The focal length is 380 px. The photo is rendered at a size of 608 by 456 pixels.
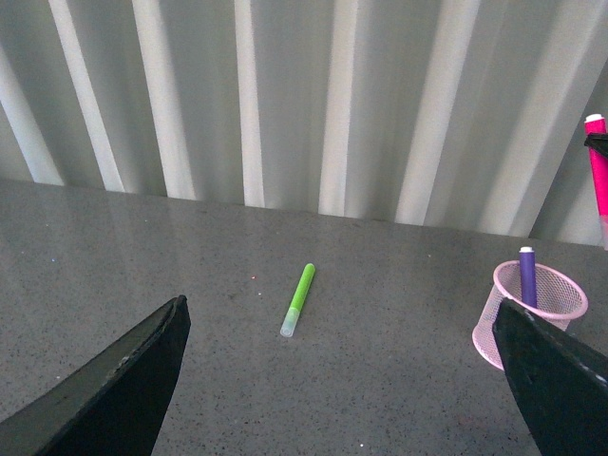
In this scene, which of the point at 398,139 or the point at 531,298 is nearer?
the point at 531,298

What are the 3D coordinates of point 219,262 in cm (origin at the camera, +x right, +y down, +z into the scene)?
(-12.6, 4.4, 56.9)

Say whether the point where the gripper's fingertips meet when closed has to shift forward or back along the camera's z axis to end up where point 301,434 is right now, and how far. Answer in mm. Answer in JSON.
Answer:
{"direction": "forward", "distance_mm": 247}

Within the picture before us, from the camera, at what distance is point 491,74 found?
22.33 inches

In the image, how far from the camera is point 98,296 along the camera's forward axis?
1.620ft

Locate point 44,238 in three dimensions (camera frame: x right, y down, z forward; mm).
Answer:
(-416, 9, 602)

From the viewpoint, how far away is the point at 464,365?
1.396 ft

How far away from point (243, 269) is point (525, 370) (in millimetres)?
492

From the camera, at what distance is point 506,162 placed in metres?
0.632

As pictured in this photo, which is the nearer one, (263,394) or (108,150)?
(263,394)

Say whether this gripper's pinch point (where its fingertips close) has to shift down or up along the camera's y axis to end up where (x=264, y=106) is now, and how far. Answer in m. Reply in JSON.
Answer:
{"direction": "up", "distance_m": 0.225}

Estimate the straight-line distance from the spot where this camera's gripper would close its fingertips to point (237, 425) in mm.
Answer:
307

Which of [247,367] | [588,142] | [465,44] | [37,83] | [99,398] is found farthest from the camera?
[37,83]

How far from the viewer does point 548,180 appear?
0.623m

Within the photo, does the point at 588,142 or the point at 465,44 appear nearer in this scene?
the point at 588,142

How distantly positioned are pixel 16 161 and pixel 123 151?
250 millimetres

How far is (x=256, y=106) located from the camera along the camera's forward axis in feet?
1.977

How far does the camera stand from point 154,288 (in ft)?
1.682

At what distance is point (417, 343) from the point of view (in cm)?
45.1

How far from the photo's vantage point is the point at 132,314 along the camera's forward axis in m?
0.470

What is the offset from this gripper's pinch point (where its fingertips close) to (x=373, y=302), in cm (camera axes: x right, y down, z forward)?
(8.5, 7.1, 40.6)

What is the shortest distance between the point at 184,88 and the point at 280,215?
10.56 inches

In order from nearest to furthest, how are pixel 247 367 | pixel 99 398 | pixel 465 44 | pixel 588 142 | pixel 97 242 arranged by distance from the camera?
pixel 99 398, pixel 588 142, pixel 247 367, pixel 465 44, pixel 97 242

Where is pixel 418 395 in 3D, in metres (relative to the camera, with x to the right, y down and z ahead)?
(0.119, 0.168, 0.390)

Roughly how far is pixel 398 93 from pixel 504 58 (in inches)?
6.24

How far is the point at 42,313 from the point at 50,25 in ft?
1.528

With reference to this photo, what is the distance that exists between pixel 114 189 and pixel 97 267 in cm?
25.9
